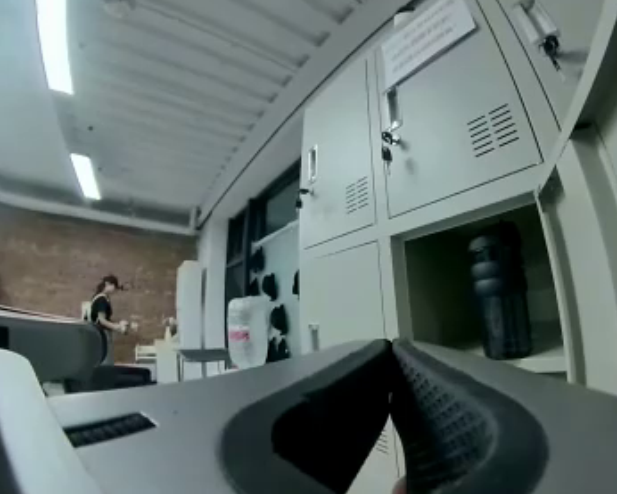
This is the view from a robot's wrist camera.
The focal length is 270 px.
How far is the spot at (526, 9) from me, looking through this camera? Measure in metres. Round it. 0.22 m
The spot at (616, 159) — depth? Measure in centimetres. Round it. 8 cm
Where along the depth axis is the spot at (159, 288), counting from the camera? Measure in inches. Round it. 190 in
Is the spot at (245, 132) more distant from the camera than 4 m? no
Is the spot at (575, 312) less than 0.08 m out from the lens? no
